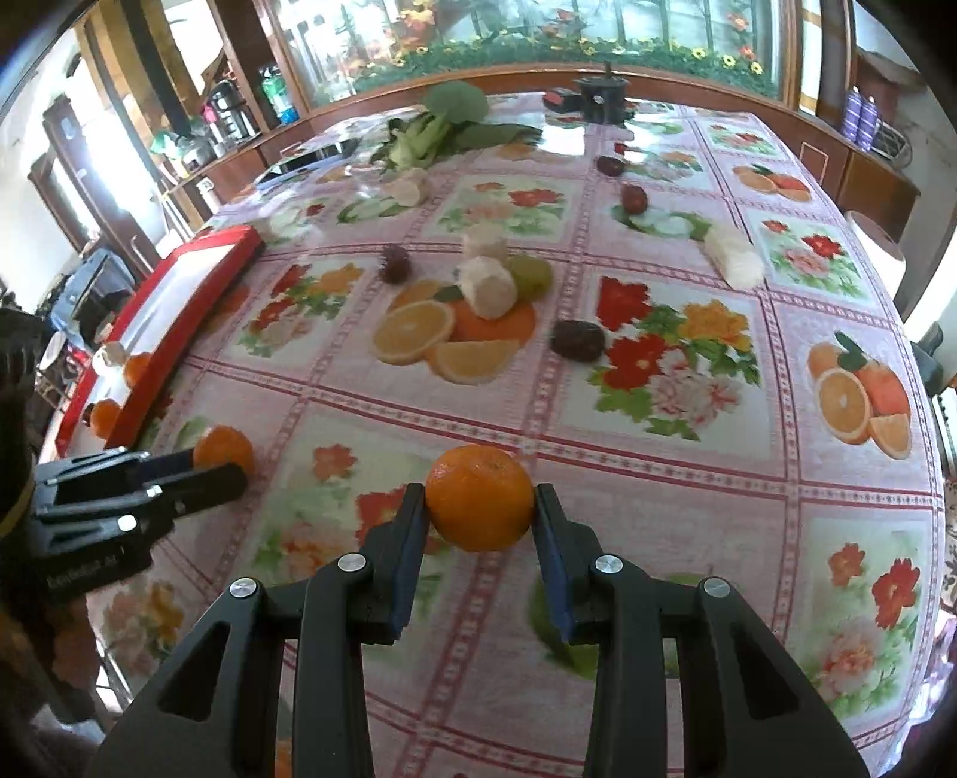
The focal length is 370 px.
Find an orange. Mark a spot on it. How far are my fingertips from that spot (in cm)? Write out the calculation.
Where the fingertips would meet: at (478, 500), depth ≈ 12.9 cm
Orange: at (479, 495), depth ≈ 10.6 cm
Forward = object depth − fingertip depth = 10.6 − 12.9 = -2.3 cm
Right of the fingertips ≈ 0.0 cm
Down from the fingertips ≈ -0.8 cm
Distance = √(forward² + right² + down²) = √((-2.3)² + 0.0² + (-0.8)²) = 2.4 cm
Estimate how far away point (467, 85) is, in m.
0.34
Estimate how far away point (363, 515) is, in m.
0.15
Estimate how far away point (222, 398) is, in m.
0.20
